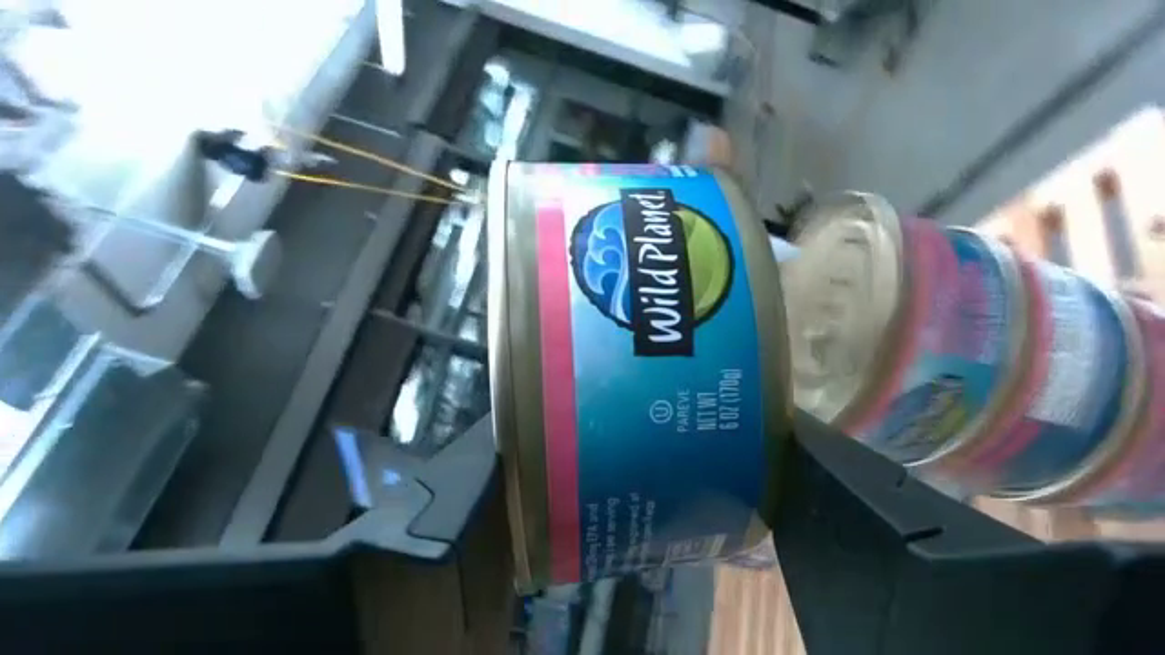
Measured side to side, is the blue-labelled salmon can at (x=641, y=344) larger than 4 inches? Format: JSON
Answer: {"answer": false}
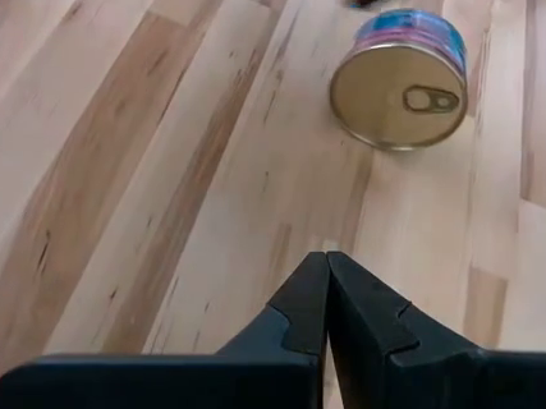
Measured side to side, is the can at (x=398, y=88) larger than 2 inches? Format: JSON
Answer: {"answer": true}
